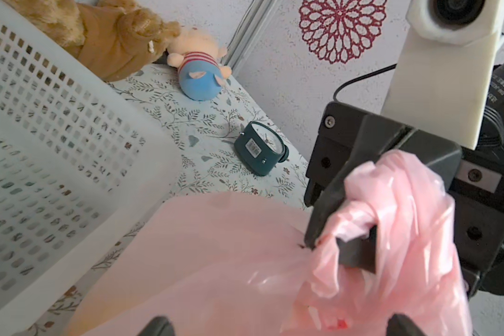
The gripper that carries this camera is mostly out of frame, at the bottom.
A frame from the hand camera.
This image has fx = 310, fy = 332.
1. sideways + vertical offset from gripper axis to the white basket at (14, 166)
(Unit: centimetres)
It's 28.2 cm to the left and 7.0 cm down.
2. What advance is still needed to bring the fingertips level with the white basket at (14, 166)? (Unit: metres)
The white basket at (14, 166): 0.222 m.
